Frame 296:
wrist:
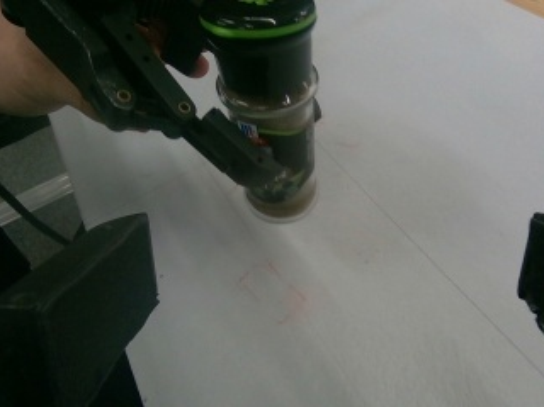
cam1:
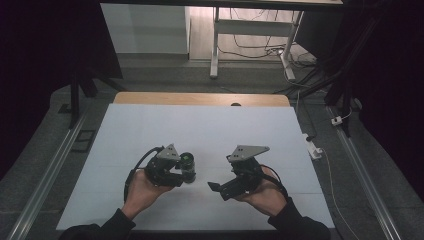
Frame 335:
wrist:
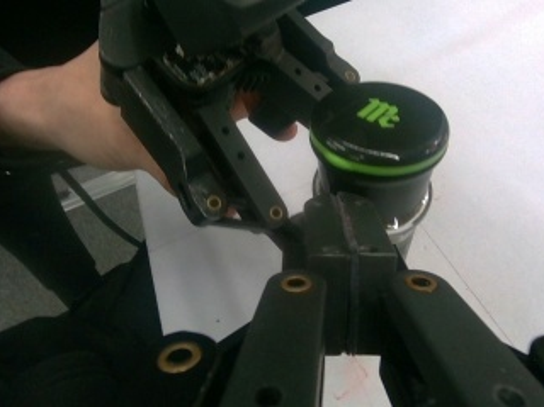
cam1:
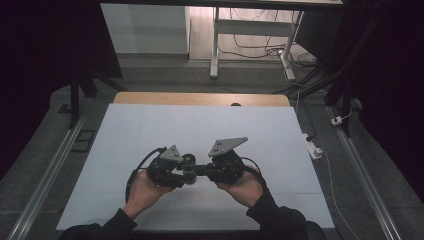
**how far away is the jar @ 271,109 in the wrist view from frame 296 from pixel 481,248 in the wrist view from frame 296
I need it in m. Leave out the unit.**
0.189

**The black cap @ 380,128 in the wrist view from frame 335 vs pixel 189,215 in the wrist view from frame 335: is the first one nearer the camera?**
yes

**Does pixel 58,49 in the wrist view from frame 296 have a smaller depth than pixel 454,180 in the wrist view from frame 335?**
yes

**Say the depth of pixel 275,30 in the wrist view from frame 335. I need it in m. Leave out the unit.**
0.143

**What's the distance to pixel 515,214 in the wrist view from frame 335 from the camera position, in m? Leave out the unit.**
0.255

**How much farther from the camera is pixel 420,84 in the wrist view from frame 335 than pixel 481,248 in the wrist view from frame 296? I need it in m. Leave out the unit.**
0.109

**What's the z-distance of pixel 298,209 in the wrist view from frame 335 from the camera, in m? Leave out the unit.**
0.298

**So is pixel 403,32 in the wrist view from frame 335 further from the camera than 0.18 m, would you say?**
yes

